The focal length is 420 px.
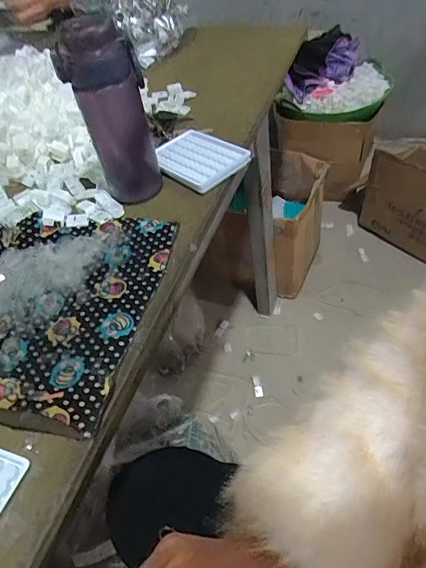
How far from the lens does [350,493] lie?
25.5 cm

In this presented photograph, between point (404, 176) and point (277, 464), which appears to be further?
point (404, 176)

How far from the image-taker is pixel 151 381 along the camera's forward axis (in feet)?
3.757

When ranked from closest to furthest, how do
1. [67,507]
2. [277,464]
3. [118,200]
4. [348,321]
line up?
[277,464] → [67,507] → [118,200] → [348,321]

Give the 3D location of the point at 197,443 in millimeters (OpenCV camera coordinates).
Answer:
(-32, 334, 883)

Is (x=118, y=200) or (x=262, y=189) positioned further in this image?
(x=262, y=189)

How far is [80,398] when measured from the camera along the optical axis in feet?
1.218

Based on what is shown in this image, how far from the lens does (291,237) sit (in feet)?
3.744

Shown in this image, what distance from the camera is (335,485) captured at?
0.258 m

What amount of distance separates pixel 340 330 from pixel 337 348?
0.079 m

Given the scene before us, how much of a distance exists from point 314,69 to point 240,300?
813 mm

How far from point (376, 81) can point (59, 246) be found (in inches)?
52.34

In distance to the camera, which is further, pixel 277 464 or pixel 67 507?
pixel 67 507

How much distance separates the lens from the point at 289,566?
0.239 m

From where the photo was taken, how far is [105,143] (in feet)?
1.688

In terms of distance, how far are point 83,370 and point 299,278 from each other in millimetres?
969

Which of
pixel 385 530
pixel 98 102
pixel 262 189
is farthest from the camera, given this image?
pixel 262 189

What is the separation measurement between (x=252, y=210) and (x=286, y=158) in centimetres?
31.3

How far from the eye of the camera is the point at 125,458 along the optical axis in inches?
33.35

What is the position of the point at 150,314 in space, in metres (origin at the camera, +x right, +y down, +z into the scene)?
(-0.063, 0.031, 0.427)

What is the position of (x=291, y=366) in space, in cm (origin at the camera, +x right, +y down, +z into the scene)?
(21.6, 22.5, 114.9)

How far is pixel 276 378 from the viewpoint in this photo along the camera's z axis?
1138 millimetres

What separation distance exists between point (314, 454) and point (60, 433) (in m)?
0.209
